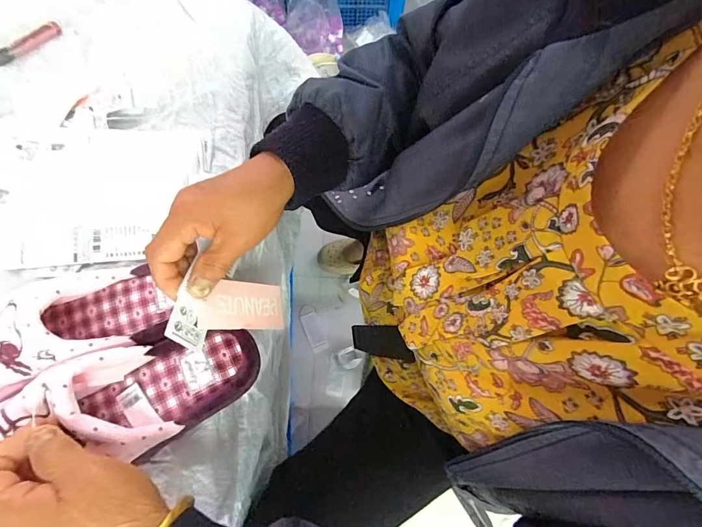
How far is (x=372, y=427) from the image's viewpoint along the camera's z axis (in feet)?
1.682

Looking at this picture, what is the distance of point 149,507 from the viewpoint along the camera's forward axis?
0.236m

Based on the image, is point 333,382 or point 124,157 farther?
point 333,382

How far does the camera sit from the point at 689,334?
0.137 m

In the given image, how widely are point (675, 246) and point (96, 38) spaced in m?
0.645

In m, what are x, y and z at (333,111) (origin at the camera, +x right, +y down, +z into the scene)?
(-0.015, -0.123, 0.307)

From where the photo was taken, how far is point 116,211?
401 mm

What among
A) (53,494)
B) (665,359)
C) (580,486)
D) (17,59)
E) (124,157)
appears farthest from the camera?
(17,59)

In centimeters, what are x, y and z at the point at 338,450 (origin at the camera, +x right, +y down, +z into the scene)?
(-1.7, 24.7, 49.8)

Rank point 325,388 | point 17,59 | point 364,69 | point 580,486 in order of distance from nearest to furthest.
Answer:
point 580,486, point 364,69, point 17,59, point 325,388

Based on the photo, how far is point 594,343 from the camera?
16.8 centimetres

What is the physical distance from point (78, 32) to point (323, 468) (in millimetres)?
661

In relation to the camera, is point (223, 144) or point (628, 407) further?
point (223, 144)

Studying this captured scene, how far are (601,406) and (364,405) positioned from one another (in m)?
0.391

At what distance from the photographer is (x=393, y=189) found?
308mm

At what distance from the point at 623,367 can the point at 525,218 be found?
79mm

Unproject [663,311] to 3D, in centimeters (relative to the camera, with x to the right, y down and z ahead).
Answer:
(11.7, 1.8, 14.1)

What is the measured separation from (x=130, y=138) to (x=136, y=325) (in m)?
0.232

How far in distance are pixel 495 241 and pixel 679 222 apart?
0.085m

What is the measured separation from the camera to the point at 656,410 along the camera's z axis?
0.151 m

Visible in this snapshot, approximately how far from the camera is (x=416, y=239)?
0.291 metres

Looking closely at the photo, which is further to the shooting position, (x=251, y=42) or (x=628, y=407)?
(x=251, y=42)

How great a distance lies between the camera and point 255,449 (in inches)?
17.79
